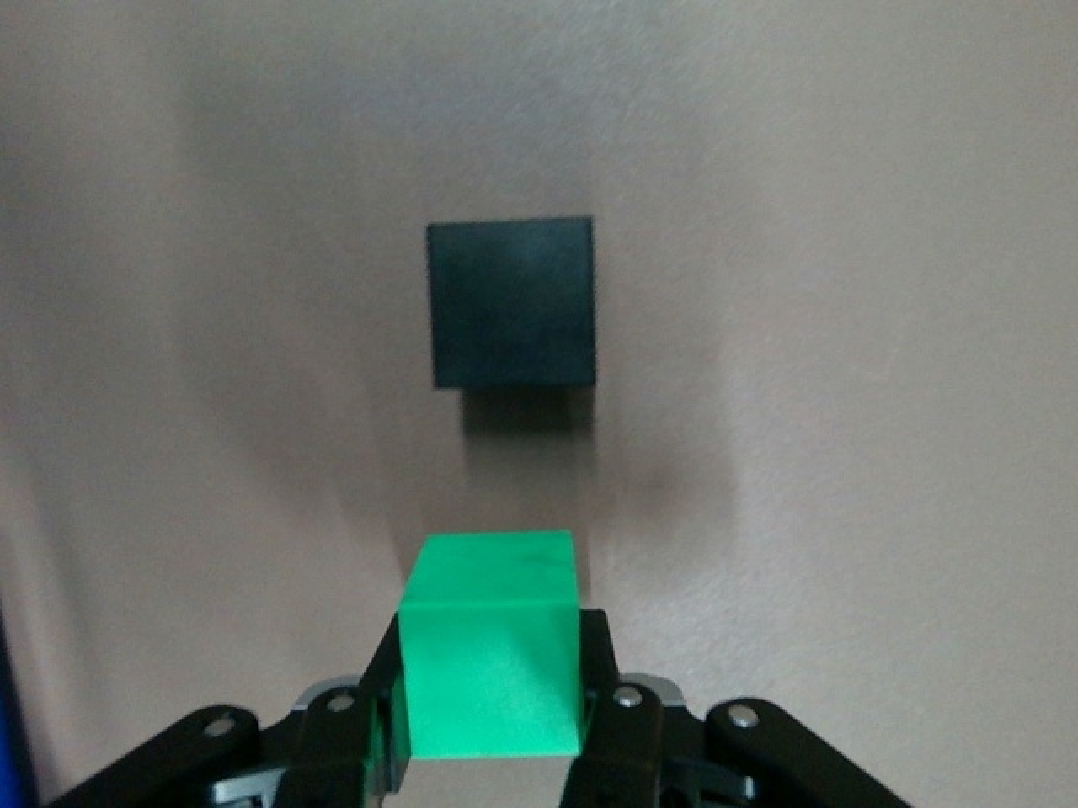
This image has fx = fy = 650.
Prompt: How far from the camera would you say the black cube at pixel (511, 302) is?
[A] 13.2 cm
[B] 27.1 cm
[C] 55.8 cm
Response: A

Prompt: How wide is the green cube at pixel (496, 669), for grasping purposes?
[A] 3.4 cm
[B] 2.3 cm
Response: A

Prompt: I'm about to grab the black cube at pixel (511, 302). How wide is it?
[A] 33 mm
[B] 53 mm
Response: A

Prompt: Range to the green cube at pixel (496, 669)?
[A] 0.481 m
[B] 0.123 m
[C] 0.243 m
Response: B

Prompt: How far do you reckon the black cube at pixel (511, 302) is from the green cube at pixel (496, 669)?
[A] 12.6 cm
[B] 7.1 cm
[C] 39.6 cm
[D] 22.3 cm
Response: B

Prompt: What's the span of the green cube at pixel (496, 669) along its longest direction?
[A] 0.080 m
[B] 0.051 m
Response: B

